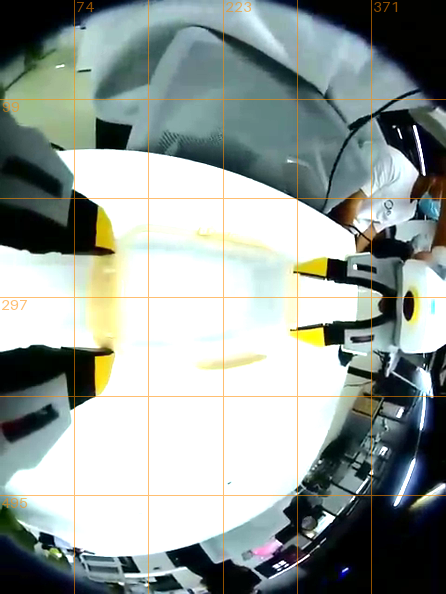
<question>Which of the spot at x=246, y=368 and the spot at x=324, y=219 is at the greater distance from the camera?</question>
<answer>the spot at x=324, y=219</answer>
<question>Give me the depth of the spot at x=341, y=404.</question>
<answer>243.0 centimeters</answer>
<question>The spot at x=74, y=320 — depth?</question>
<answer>15.9 centimeters</answer>
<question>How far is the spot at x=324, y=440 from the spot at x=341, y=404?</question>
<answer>80.7 centimeters</answer>
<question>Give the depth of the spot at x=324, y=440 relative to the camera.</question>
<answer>240.4 centimeters</answer>
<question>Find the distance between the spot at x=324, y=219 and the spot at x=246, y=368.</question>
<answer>36.6 centimeters</answer>
